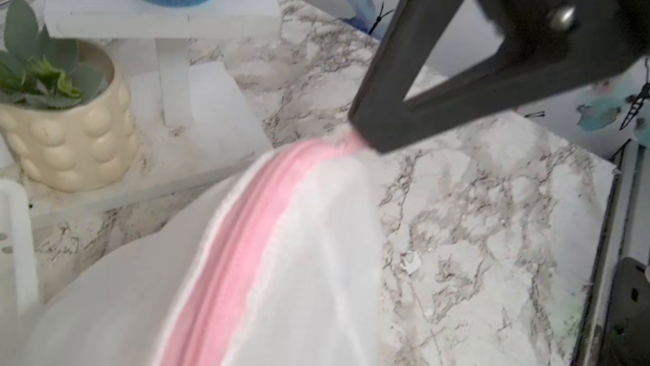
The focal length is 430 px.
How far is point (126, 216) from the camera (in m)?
0.38
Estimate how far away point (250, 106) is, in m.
0.48
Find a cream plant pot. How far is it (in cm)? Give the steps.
Pixel: (75, 146)
Edges: (19, 156), (129, 92)
Size in pixels = sqrt((129 - 19)**2 + (156 - 92)**2) = 127 px
Physical size ~ 9.7 cm
Depth = focal length * physical size / size in pixels = 430 * 9.7 / 127 = 32.8 cm
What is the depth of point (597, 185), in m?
0.50
